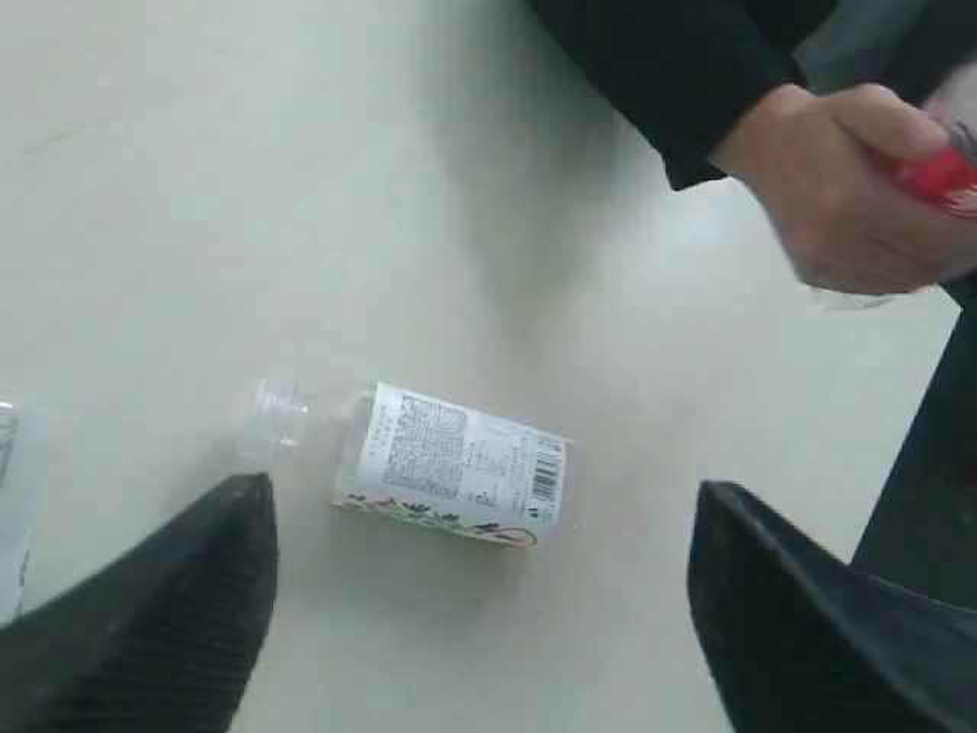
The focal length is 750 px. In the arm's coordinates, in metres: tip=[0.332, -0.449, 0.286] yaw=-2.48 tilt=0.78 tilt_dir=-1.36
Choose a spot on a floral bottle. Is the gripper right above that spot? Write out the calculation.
Floral bottle: at (460, 466)
Where the gripper would land: (249, 572)
Offset right in the image ~ 0.090 m
Offset up in the image ~ 0.050 m
Image right, in the arm's axes = (cos(yaw), sin(yaw)) = (cos(-2.48), sin(-2.48)) = (-0.789, -0.614)
Image up, in the arm's axes = (-sin(yaw), cos(yaw)) = (0.614, -0.789)
Move = offset right * image right + offset up * image up = 0.090 * (-0.789, -0.614) + 0.050 * (0.614, -0.789) = (-0.040, -0.095) m
Goal = tip + move = (0.332, -0.449) + (-0.040, -0.095) = (0.292, -0.544) m
Distance to move = sqrt((-0.040)**2 + (-0.095)**2) = 0.103 m
Lined up (within 0.02 m)? 0.103 >= 0.02, so no
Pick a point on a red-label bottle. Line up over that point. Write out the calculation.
Red-label bottle: at (939, 171)
Where the gripper would land: (249, 572)
Offset right in the image ~ 0.209 m
Offset up in the image ~ 0.143 m
Image right, in the arm's axes = (cos(yaw), sin(yaw)) = (cos(-2.48), sin(-2.48)) = (-0.789, -0.614)
Image up, in the arm's axes = (-sin(yaw), cos(yaw)) = (0.614, -0.789)
Move = offset right * image right + offset up * image up = 0.209 * (-0.789, -0.614) + 0.143 * (0.614, -0.789) = (-0.077, -0.241) m
Goal = tip + move = (0.332, -0.449) + (-0.077, -0.241) = (0.255, -0.690) m
Distance to move = sqrt((-0.077)**2 + (-0.241)**2) = 0.253 m
Lined up to begin with (within 0.02 m)? 0.253 >= 0.02, so no
